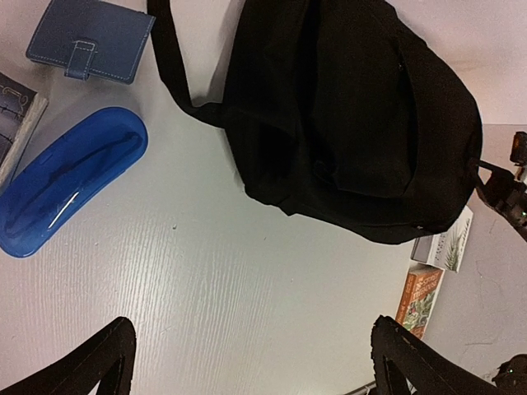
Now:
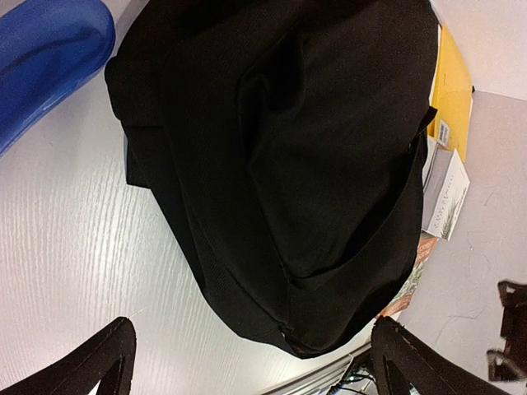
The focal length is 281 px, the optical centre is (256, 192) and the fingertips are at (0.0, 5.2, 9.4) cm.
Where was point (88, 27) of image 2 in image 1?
[130, 131]
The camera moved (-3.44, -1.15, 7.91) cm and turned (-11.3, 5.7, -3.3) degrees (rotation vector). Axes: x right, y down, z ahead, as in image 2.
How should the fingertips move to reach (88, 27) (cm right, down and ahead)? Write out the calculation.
Match in image 1: (130, 131)
Lens distortion: too large to triangulate
Depth ≈ 11.1 cm
Right of the camera ≈ -8.8 cm
Down from the camera ≈ -8.6 cm
From the fingertips = (right, down, depth) - fingertips = (-8.8, -8.6, 11.1) - (0.0, 5.2, 9.4) = (-8.8, -13.8, 1.7) cm
Would the fingertips close on that exact spot? no
